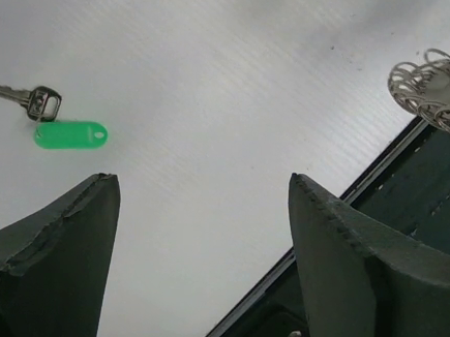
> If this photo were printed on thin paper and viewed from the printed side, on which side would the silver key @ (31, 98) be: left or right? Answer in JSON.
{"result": "left"}
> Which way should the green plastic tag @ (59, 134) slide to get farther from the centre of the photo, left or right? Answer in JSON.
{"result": "left"}
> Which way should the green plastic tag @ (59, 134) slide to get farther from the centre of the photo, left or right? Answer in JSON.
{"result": "left"}
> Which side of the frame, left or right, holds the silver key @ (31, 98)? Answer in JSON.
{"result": "left"}
